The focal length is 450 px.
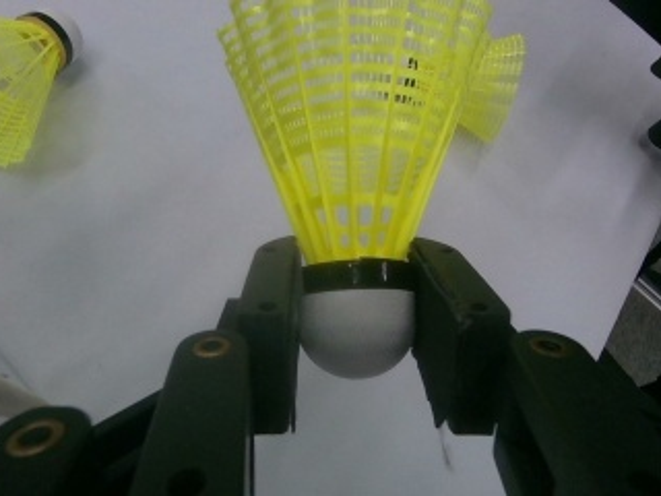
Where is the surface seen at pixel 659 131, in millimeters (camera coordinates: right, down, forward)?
(249, -89, 348)

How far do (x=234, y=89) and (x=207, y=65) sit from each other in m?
0.02

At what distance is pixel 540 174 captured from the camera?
0.31 meters

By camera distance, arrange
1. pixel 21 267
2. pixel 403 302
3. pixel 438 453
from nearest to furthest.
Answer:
pixel 403 302 < pixel 21 267 < pixel 438 453

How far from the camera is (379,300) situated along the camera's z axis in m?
0.08

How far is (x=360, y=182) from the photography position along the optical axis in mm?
80

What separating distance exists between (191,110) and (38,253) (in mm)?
106

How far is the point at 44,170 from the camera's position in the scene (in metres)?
0.20

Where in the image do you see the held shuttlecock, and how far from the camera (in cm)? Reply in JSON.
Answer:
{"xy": [364, 135], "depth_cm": 7.8}

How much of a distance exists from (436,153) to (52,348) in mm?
165

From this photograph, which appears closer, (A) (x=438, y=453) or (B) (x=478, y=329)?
(B) (x=478, y=329)

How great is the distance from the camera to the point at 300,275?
0.272 ft

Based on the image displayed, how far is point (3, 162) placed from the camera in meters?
0.19

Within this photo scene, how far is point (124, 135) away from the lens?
8.58 inches

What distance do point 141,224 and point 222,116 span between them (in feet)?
0.26

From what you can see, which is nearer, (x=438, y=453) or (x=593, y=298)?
(x=438, y=453)

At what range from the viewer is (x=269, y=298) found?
7.2 centimetres

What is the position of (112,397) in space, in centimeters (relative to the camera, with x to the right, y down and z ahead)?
(-8.6, 5.9, 17.1)
